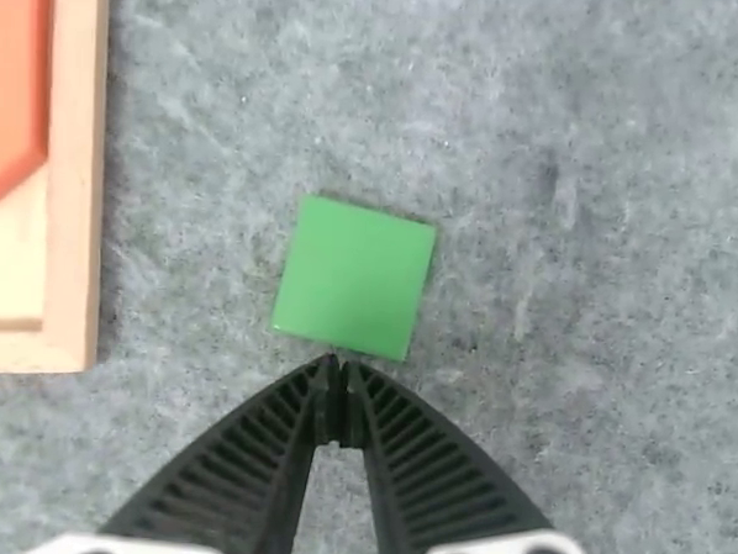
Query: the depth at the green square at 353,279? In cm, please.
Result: About 14.4 centimeters from the camera.
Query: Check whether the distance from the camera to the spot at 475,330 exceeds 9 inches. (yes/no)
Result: no
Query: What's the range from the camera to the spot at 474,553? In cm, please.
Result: About 7.6 centimeters.
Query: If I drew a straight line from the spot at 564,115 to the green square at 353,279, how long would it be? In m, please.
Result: It's about 0.075 meters.
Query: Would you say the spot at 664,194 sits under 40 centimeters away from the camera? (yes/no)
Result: yes
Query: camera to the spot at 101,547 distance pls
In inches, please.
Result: The spot at 101,547 sits about 3.0 inches away.
